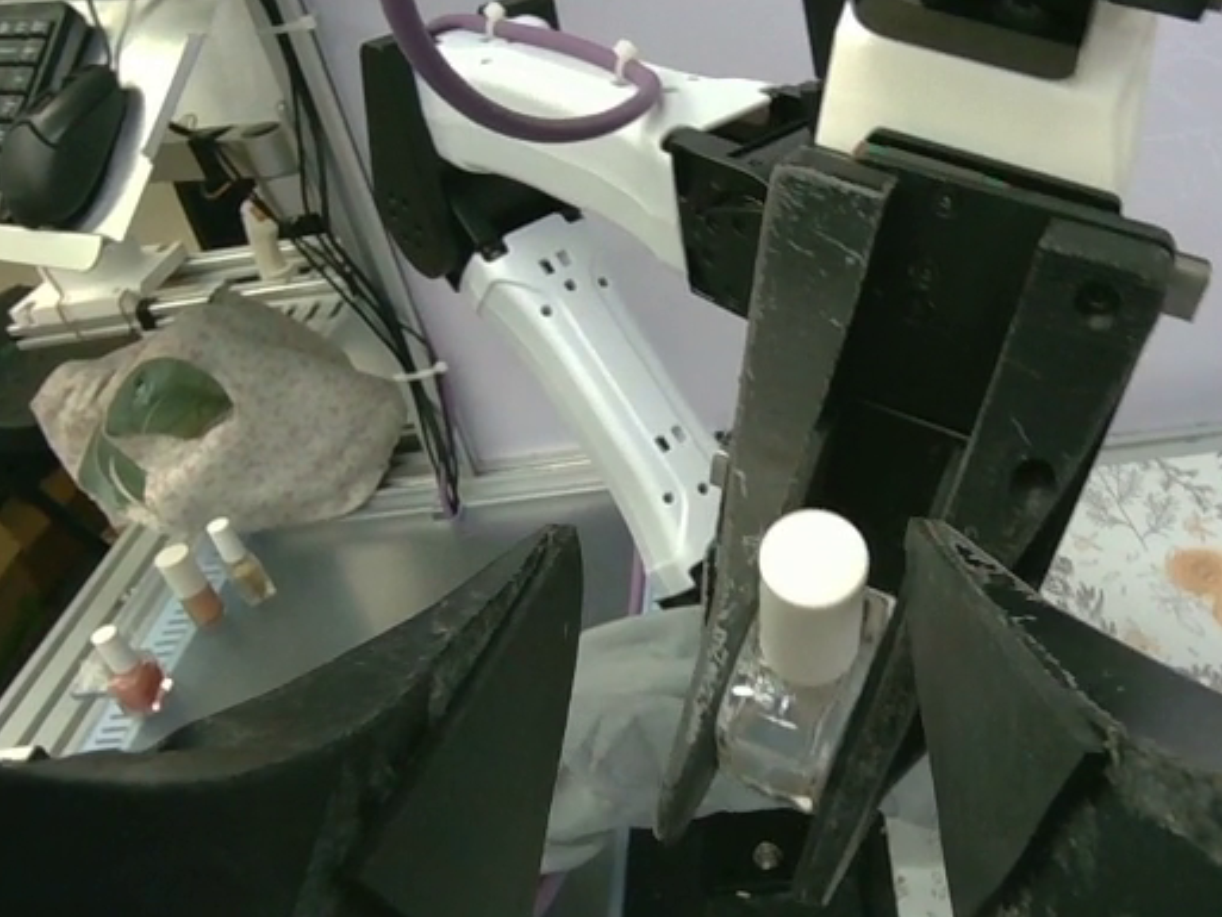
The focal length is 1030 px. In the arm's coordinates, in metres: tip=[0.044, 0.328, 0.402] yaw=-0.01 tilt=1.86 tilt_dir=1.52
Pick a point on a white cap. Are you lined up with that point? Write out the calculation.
White cap: at (808, 551)
Spot straight below the gripper: (769, 686)
Error right in the image ≈ 0.010 m
Error up in the image ≈ -0.002 m
Image right, in the arm's axes = (cos(yaw), sin(yaw)) = (cos(-0.01), sin(-0.01)) = (1.000, -0.010)
Image up, in the arm's axes = (-sin(yaw), cos(yaw)) = (0.010, 1.000)
Move = error right × image right + error up × image up = 0.010 × (1.000, -0.010) + (-0.002) × (0.010, 1.000) = (0.010, -0.002) m
New position = tip + move = (0.044, 0.328) + (0.010, -0.002) = (0.054, 0.326) m
Length of the move = √(0.010² + (-0.002)²) = 0.010 m
Lined up (within 0.02 m)? 0.010 < 0.02, so yes
